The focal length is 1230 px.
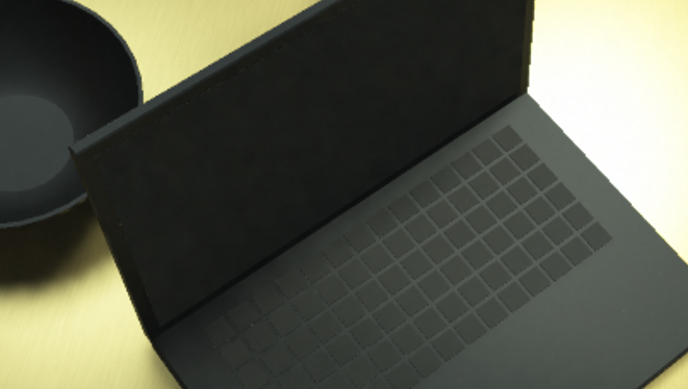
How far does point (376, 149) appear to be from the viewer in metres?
0.82

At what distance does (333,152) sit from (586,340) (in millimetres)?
209

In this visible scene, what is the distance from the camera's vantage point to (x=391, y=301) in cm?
81.8

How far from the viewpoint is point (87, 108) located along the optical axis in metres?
0.88

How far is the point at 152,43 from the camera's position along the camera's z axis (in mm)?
914

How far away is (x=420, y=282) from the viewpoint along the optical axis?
823mm

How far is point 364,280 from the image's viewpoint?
0.82 m

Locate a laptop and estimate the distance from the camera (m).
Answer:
(390, 251), 0.834 m

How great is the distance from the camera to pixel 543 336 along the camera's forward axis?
0.81 m

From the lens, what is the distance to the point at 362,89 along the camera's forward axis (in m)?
0.76

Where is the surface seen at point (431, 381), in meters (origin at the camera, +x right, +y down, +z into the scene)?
(0.056, 0.120, 0.794)

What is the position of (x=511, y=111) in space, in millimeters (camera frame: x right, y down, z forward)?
(121, -60, 887)
